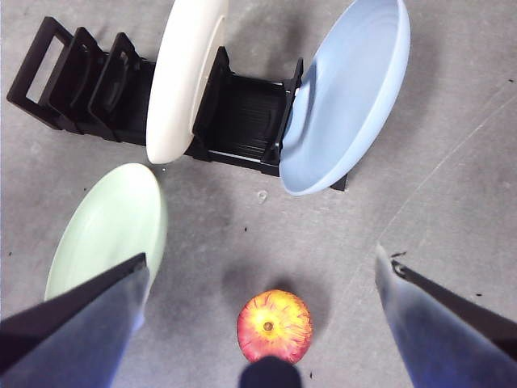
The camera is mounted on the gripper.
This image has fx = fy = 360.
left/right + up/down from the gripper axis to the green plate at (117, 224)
7.0 inches to the left; 4.8 inches down
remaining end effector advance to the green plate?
11.1 inches
